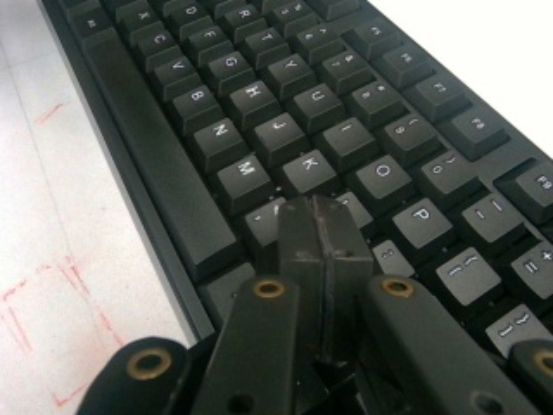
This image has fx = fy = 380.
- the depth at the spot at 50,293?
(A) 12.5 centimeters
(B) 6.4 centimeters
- A
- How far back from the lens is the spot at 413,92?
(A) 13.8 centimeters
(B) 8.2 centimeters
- A
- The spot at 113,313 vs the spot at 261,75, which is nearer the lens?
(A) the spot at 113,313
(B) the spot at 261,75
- A
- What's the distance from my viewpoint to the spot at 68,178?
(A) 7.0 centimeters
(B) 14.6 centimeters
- B
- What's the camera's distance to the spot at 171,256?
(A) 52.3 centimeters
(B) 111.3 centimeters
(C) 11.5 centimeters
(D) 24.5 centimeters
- C
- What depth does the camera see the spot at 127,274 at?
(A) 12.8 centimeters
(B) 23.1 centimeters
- A
